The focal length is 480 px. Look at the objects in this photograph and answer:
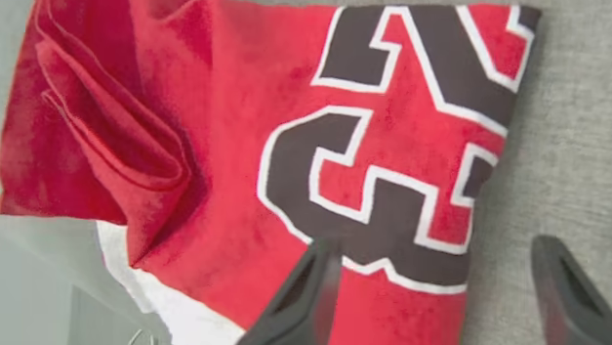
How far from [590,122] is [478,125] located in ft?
0.104

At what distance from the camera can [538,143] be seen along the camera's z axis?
129mm

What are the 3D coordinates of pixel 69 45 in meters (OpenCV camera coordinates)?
(-0.084, -0.046, 0.204)

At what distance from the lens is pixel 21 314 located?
101.1 cm

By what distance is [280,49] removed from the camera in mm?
170

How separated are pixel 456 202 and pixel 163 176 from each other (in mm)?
113

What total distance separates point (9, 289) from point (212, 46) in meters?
0.963

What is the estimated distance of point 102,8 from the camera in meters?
0.209

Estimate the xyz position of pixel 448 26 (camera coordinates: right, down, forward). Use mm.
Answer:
(39, -40, 130)

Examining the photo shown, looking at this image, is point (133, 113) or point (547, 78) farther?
point (133, 113)

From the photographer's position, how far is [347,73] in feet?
0.487

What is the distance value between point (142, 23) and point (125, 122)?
0.038 metres

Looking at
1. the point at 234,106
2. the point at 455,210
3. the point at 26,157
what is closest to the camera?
the point at 455,210

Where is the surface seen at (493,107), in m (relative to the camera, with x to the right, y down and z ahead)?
(0.049, -0.018, 0.122)

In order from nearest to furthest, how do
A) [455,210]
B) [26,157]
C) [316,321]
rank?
[316,321], [455,210], [26,157]

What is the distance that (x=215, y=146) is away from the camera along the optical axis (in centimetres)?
18.5

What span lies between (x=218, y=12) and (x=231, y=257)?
0.085 meters

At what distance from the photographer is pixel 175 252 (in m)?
0.201

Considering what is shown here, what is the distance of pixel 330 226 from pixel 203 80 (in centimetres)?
8.0

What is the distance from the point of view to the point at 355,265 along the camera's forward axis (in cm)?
13.9

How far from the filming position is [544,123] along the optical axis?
0.128m

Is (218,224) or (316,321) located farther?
(218,224)

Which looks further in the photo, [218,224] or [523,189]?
[218,224]
